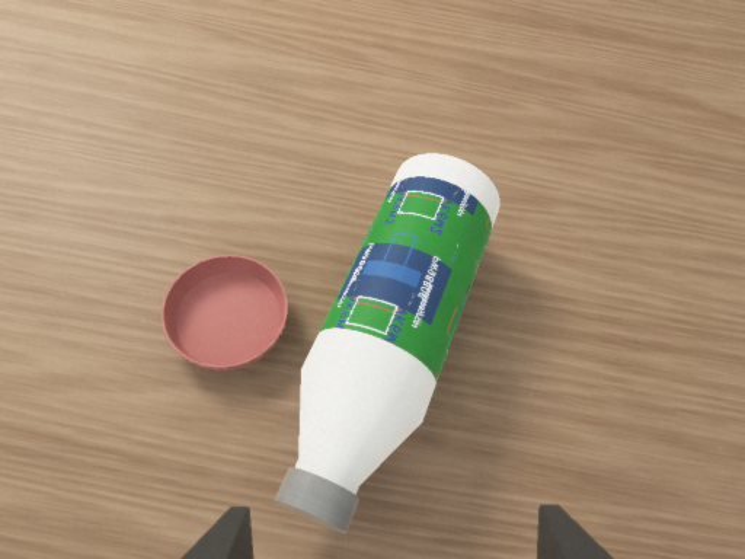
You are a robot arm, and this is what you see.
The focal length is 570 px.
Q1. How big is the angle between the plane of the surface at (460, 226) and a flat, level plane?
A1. Around 27 degrees

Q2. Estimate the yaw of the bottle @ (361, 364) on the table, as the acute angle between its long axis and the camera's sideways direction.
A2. Around 68 degrees

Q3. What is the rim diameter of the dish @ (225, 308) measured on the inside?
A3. Around 6 centimetres

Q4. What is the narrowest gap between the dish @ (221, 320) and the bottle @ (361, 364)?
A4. Around 2 centimetres

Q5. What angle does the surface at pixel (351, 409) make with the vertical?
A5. Around 66 degrees

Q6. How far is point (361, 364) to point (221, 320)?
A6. Around 9 centimetres

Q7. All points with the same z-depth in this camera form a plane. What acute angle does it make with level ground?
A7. Around 28 degrees

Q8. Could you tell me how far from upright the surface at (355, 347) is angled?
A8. Around 72 degrees

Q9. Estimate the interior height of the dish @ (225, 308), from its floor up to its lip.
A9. Around 1 centimetre

